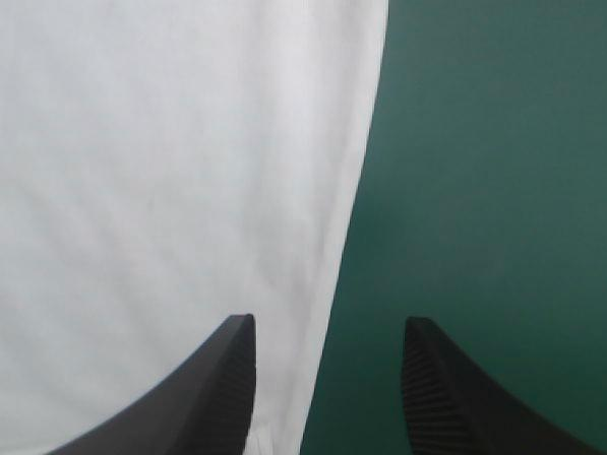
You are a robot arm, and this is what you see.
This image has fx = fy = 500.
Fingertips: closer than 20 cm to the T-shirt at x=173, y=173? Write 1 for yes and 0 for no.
1

